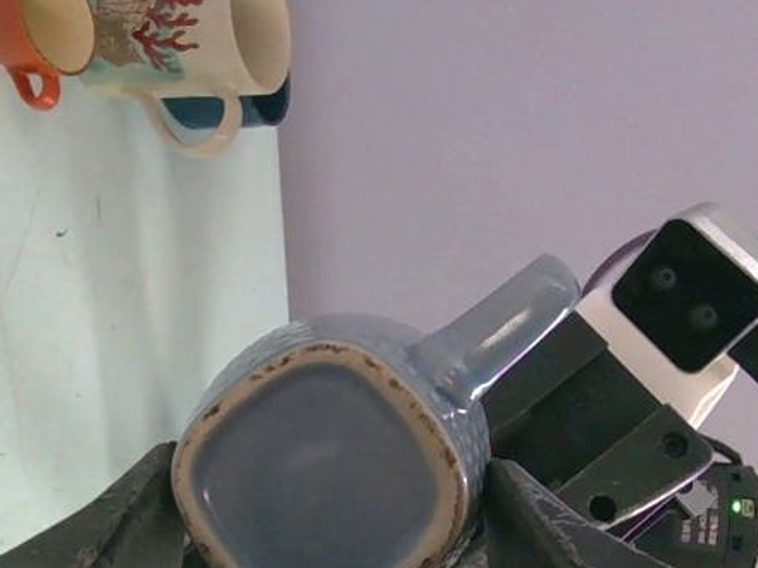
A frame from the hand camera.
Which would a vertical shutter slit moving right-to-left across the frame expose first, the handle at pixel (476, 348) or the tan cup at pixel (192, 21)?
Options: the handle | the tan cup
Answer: the handle
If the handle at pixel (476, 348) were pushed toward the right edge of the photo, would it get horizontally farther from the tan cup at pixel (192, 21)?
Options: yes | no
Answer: yes
